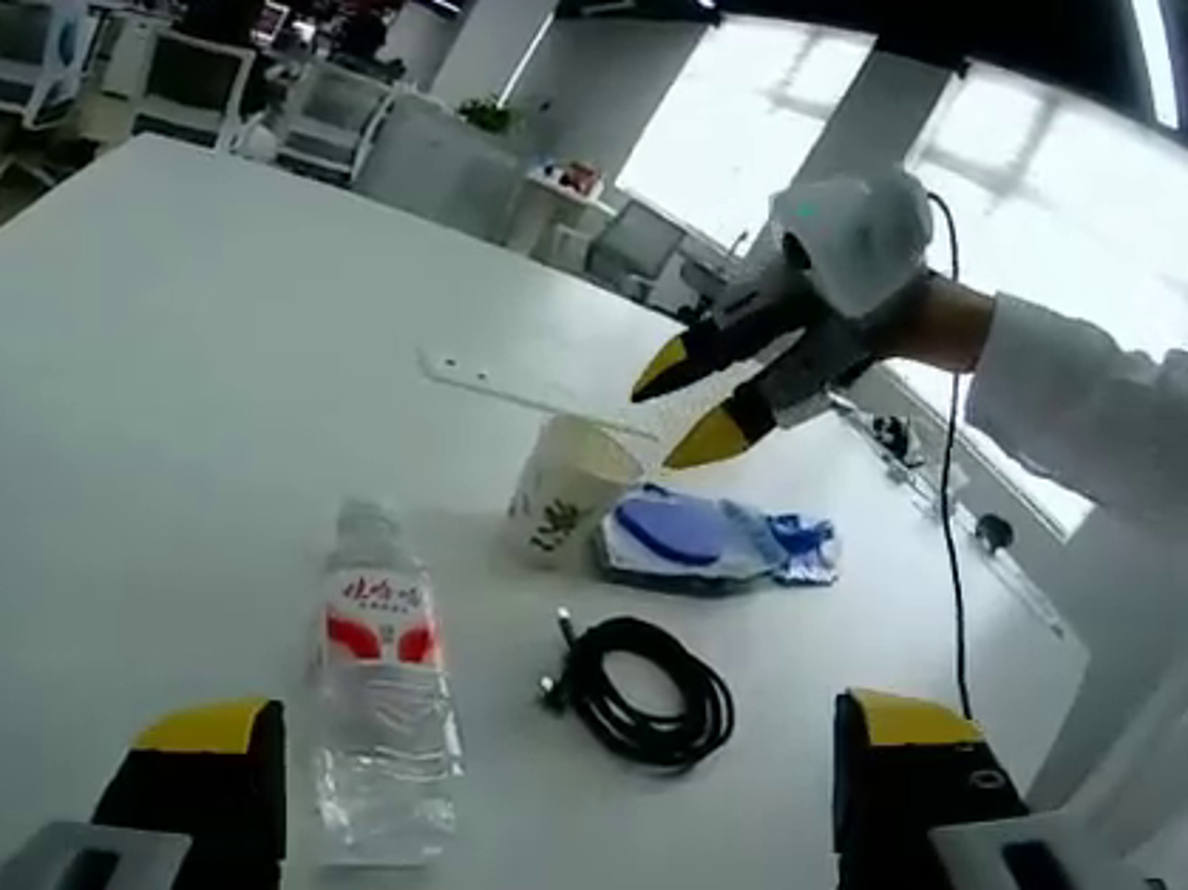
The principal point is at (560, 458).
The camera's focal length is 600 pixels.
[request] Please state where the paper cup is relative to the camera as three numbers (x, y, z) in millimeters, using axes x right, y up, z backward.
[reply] (10, -20, -349)
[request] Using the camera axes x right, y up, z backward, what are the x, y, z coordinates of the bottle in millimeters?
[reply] (-64, -97, -193)
